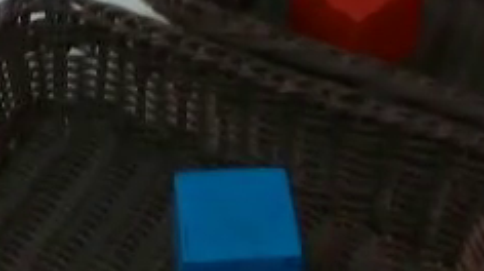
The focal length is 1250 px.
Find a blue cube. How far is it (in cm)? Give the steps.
Location: (234, 218)
Edges: (178, 255), (300, 247)
Size in the image = sqrt((300 - 178)^2 + (255 - 247)^2) = 122 px
Physical size: about 5.0 cm
Depth = focal length * physical size / size in the image = 1250 * 5.0 / 122 = 51.2 cm
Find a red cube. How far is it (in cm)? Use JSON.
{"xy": [353, 1], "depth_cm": 61.9}
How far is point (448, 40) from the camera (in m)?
0.678
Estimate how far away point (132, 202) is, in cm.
59.5
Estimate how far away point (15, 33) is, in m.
0.626
